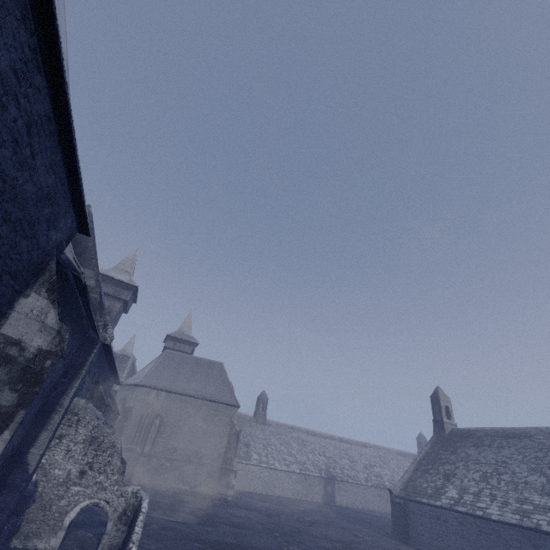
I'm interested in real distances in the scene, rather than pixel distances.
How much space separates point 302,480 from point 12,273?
44.3 meters

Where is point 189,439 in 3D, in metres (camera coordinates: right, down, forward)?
(-7.96, 15.32, 25.59)

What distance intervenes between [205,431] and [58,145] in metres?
27.8

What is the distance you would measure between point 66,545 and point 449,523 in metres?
23.2

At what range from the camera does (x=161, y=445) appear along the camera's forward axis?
24.8 meters

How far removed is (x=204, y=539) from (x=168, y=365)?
733 inches

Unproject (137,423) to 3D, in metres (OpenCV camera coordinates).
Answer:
(-12.73, 13.69, 25.39)

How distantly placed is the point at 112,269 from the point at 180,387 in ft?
44.5

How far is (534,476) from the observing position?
18.2 metres

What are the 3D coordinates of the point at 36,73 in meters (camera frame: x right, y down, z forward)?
(-3.09, -2.61, 3.56)

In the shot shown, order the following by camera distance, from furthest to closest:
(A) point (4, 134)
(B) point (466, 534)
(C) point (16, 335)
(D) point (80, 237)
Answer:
1. (B) point (466, 534)
2. (D) point (80, 237)
3. (C) point (16, 335)
4. (A) point (4, 134)

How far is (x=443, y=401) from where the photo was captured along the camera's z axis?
28969mm

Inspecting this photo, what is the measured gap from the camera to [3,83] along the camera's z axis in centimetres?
317

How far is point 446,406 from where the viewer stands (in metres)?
28.9

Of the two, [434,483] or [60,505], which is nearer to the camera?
[60,505]

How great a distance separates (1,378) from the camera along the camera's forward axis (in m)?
4.84

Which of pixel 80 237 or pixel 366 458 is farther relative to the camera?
pixel 366 458

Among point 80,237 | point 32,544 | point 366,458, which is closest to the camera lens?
point 32,544

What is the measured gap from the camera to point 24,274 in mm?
5039

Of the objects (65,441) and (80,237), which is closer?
(65,441)

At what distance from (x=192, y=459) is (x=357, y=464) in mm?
31750

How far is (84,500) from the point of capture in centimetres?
1028

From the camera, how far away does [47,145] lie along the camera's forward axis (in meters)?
4.31
